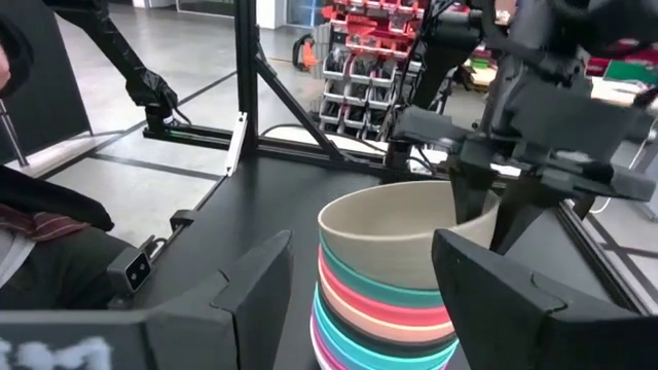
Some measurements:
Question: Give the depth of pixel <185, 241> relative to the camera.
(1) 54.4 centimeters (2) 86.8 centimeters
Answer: 1

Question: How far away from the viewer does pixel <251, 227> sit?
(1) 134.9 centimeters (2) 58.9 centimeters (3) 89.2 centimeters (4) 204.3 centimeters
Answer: 2

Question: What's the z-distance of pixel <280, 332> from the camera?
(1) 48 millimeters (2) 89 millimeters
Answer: 2

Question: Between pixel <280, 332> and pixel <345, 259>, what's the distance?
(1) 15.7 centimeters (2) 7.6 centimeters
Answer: 1

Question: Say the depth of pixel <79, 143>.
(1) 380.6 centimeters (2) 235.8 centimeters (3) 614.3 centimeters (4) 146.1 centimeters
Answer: 2

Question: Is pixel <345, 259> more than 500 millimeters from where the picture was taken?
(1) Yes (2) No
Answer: 2

